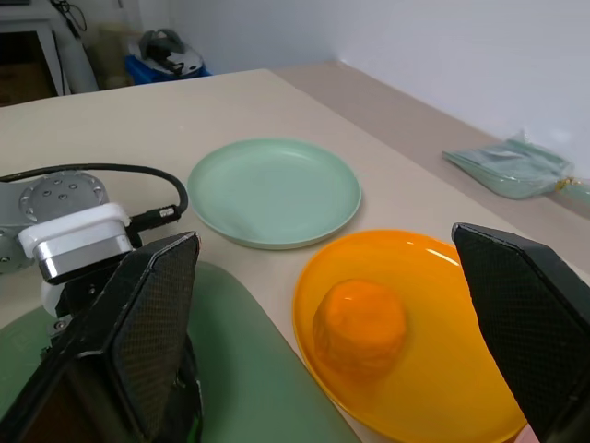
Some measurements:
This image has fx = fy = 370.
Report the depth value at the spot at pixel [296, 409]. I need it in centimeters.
24.7 cm.
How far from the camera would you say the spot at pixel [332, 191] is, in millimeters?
Close to 447 mm.
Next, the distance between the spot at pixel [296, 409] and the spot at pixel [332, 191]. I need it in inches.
My estimate is 10.4 in.
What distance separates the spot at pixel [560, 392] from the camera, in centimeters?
I'd estimate 6.2 cm.
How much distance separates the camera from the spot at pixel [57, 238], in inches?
Depth: 8.4 in.
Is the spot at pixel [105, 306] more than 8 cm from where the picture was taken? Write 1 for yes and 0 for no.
0
